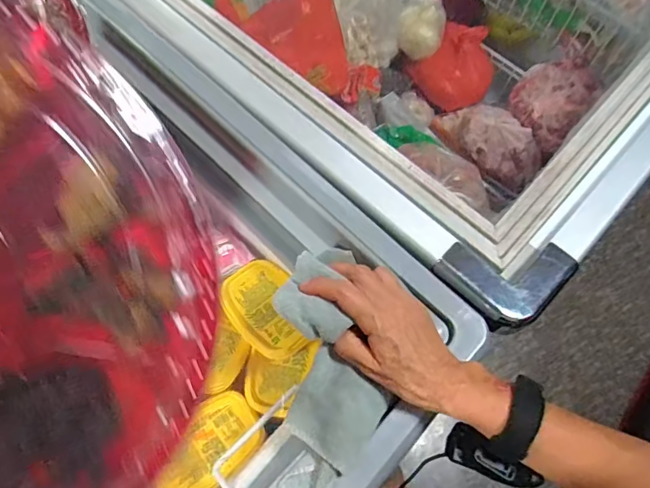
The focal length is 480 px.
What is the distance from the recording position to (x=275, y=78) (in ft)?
2.05

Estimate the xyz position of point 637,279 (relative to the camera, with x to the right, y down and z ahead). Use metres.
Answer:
(0.888, 0.101, 1.372)

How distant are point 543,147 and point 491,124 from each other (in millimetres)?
103

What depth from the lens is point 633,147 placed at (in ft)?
1.85

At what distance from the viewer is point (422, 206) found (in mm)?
571

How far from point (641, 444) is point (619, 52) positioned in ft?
2.67

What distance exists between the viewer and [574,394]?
135.1 centimetres

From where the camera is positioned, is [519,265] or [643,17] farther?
[643,17]

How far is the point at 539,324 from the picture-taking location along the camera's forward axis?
1.38m

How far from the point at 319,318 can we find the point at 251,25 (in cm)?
61.3

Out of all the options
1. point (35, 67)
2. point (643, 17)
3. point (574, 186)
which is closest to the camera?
point (35, 67)

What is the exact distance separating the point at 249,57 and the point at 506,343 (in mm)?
1121

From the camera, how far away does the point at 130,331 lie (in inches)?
8.52

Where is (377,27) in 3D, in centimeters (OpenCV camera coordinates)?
(11.2, -45.7, 102.0)

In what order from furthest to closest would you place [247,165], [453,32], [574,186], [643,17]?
[453,32] > [643,17] > [574,186] > [247,165]

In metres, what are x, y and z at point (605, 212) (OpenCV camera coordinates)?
(0.309, -0.035, 0.532)

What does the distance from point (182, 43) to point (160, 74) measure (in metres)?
0.09

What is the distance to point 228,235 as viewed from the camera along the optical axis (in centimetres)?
63.4

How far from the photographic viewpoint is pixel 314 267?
0.44m

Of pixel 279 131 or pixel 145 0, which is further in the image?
pixel 145 0

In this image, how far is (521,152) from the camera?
89.3 centimetres

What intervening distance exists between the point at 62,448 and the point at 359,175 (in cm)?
43.2

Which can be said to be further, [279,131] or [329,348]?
[279,131]
